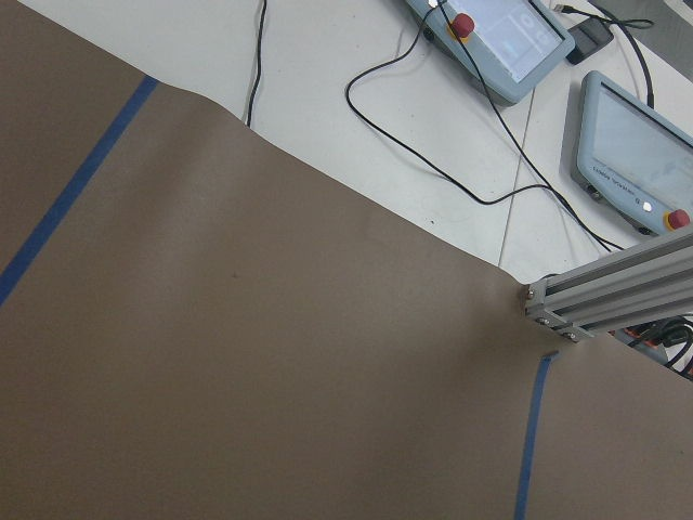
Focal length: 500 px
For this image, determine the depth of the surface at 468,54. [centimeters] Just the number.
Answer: 67.0
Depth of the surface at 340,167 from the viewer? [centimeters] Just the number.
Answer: 56.3
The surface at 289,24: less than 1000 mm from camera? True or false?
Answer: True
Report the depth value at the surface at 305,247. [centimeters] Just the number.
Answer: 39.3
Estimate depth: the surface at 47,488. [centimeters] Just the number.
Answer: 27.8
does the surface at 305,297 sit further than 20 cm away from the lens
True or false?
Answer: True
